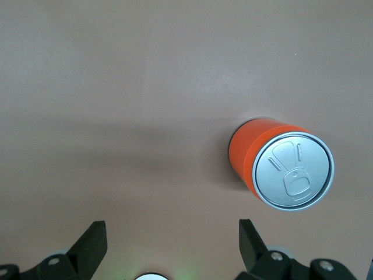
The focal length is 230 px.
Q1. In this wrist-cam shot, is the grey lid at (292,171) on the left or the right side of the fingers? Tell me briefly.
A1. To reach the grey lid at (292,171), the hand has to go right.

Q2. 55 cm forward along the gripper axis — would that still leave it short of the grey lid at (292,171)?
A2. no

